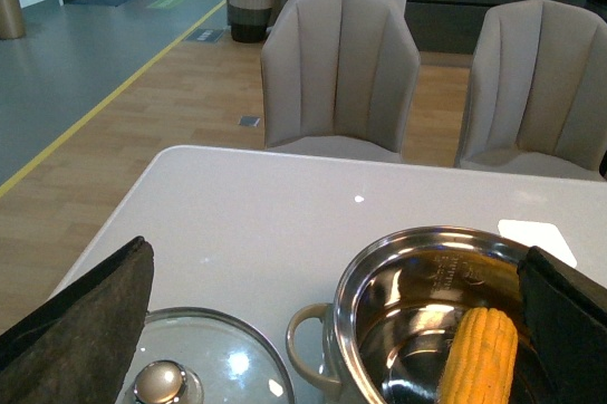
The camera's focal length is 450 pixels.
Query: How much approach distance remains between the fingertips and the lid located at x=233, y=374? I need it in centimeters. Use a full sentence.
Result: For the fingertips to be even with the lid located at x=233, y=374, the arm must advance 20.5 centimeters.
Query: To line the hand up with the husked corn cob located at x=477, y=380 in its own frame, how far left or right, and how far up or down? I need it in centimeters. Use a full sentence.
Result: The sideways and vertical offset from the gripper's axis to the husked corn cob located at x=477, y=380 is 12.6 centimeters right and 23.1 centimeters down.
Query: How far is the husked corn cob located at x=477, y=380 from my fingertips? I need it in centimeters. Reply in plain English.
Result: Straight-line range from the fingertips to the husked corn cob located at x=477, y=380: 29.0 centimeters.
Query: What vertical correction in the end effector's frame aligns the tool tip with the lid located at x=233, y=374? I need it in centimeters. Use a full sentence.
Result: The up/down move of the end effector in its own frame that lines it up with the lid located at x=233, y=374 is 34.3 centimeters down.
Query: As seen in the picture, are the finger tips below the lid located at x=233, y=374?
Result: No.
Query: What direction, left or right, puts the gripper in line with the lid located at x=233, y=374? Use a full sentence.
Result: The lid located at x=233, y=374 is positioned to the gripper's left.
